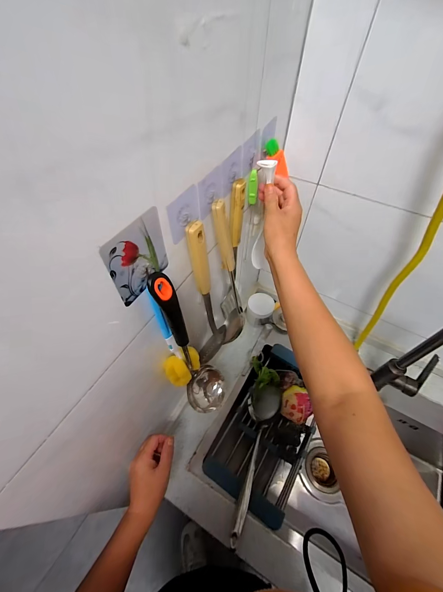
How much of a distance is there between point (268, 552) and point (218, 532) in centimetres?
9.9

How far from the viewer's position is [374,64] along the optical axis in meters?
0.380

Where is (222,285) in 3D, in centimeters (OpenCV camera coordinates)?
(0.2, -2.3, 58.4)

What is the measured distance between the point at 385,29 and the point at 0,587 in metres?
1.875

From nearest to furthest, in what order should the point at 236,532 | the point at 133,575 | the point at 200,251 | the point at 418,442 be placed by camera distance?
the point at 200,251
the point at 236,532
the point at 418,442
the point at 133,575

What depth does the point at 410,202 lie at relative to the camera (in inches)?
18.61

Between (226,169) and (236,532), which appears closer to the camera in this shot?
(226,169)

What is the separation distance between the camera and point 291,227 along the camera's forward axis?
388mm

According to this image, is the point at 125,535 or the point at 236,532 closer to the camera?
the point at 125,535

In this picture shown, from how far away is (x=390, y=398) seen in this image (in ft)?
2.384

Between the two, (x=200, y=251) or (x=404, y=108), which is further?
(x=404, y=108)

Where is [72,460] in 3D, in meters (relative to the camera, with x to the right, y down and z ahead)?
(-0.228, 0.251, 0.393)

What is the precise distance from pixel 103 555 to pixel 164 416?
0.776 feet

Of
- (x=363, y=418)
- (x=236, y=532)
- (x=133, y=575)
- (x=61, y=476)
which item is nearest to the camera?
(x=363, y=418)

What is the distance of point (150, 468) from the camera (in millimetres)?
426

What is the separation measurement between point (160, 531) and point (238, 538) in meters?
0.825

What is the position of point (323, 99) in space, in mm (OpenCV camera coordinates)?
(173, -333, 437)

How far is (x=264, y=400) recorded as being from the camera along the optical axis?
73.0 cm

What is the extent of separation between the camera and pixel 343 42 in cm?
37.9

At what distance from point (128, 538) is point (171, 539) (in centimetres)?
93.0

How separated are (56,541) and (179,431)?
0.977m

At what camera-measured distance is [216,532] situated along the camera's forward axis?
514mm

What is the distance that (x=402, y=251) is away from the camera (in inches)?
21.10
